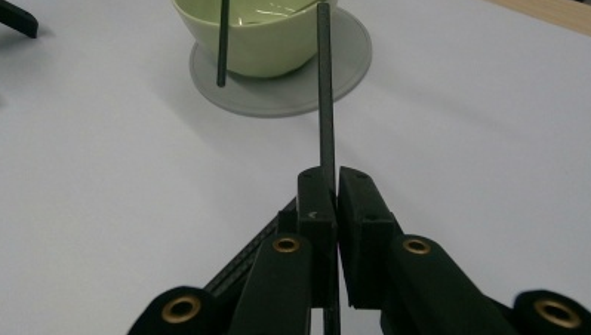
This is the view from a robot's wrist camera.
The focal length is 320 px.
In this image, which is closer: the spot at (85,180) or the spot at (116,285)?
the spot at (116,285)
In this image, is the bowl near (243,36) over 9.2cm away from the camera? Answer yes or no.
yes
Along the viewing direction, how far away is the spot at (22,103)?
27.7cm
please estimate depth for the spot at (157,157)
23.4cm
